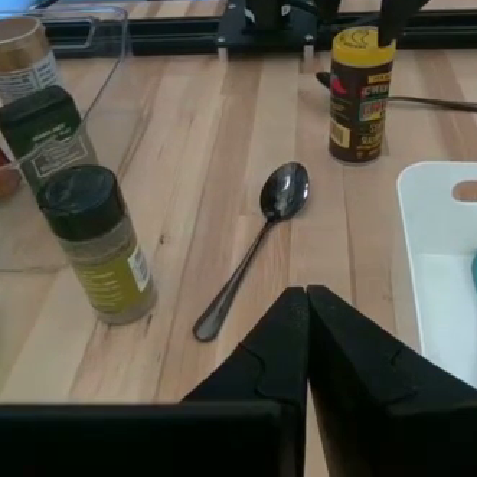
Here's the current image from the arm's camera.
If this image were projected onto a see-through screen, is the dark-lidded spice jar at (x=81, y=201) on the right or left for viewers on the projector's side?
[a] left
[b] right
[a] left
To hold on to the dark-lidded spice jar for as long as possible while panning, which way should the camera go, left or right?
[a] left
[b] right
[a] left
